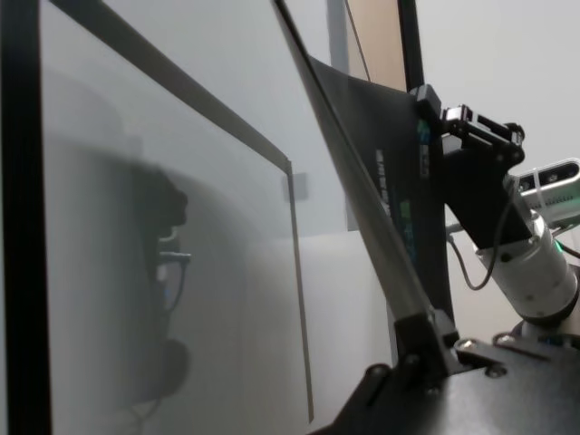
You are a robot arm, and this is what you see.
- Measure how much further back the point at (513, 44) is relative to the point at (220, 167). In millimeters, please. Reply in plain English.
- The point at (513, 44) is 1389 millimetres farther back.
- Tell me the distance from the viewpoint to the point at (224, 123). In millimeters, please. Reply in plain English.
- It's about 324 millimetres away.
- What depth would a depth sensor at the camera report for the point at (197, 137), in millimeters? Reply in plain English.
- 282 millimetres or so.
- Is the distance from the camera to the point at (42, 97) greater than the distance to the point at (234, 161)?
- nope
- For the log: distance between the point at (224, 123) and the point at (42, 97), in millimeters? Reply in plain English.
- It comes to 165 millimetres.
